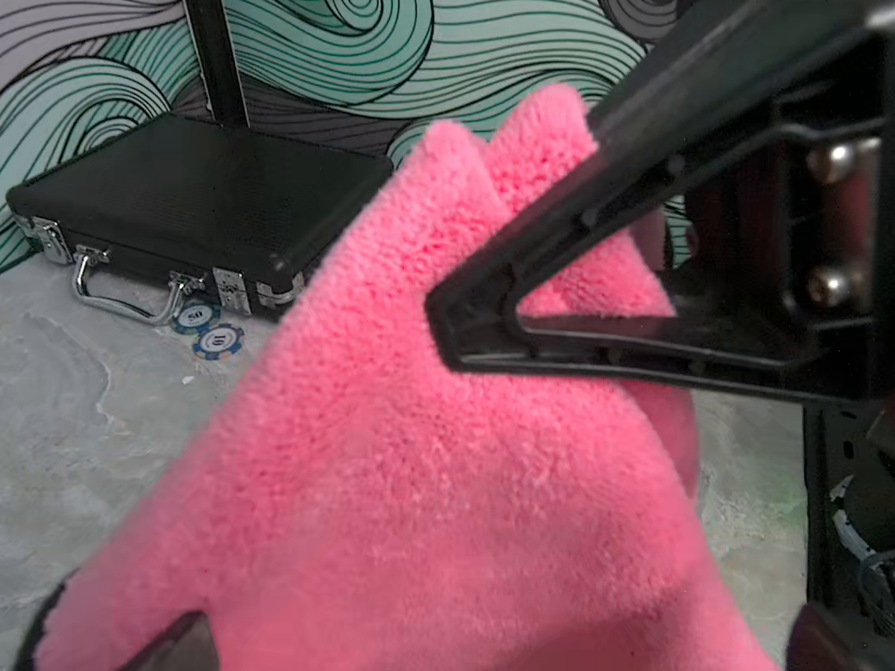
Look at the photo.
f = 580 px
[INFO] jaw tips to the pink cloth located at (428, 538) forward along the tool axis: 21 millimeters
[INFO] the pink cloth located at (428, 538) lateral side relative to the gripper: left
